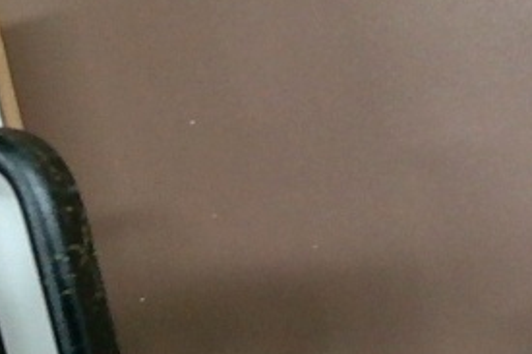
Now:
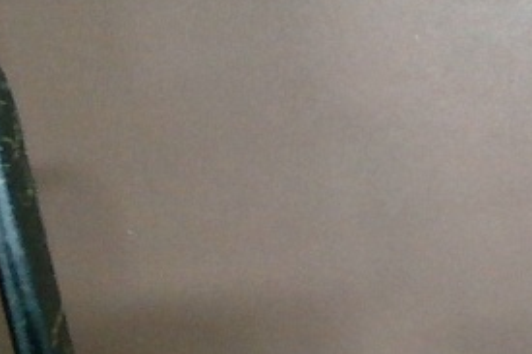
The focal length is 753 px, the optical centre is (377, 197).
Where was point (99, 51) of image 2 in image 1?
[284, 65]
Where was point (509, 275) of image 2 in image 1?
out of view
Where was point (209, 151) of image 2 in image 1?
[396, 164]
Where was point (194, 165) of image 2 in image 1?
[380, 178]
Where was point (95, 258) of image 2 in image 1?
[283, 272]
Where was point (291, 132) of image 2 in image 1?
[479, 142]
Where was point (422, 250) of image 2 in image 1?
out of view
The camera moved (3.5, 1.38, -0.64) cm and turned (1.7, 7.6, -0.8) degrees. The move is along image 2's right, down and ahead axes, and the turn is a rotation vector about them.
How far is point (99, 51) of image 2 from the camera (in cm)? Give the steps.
Match in image 1: (284, 65)
Lens distortion: small
With the camera's turn undone = (284, 65) rotated by (-1.7, -7.6, 0.8) degrees = (183, 83)
Parallax in x = 183 - 99 = 84 px
Pixels from centre = 183 - 377 = -194 px
Depth = (focal length * move right - pixels from centre * move ahead) / parallax = (753 * 3.5 - (-194) * (-0.64)) / 84 = (2635.5 - 124.16) / 84 = 2511.34 / 84 = 29.9 cm
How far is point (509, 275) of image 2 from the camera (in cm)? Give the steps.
Match in image 1: out of view, so can't triangulate
Estimated depth ≈ 30.2 cm
